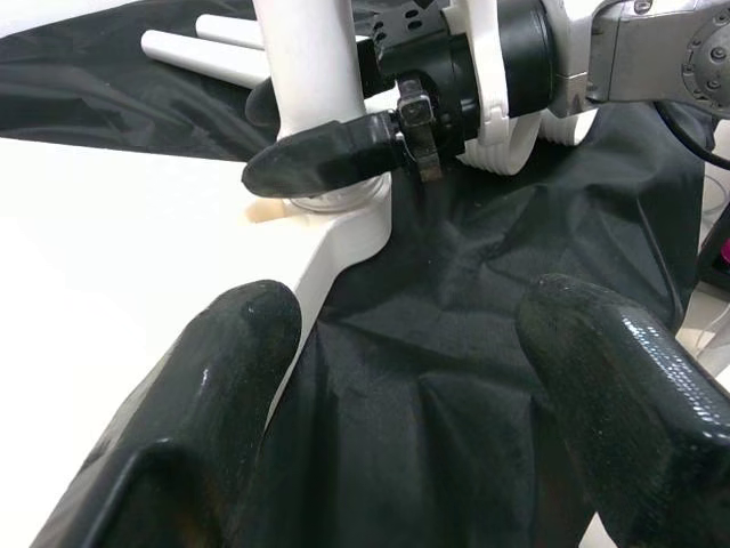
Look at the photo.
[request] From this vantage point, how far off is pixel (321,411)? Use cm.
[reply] Approximately 17.9 centimeters
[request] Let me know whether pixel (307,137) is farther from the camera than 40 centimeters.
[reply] No
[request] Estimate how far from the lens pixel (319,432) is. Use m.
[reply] Approximately 0.174 meters
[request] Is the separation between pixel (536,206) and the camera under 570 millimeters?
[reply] Yes
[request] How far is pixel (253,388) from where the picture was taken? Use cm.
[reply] Approximately 7.3 centimeters
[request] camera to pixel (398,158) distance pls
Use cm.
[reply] Approximately 17.1 centimeters
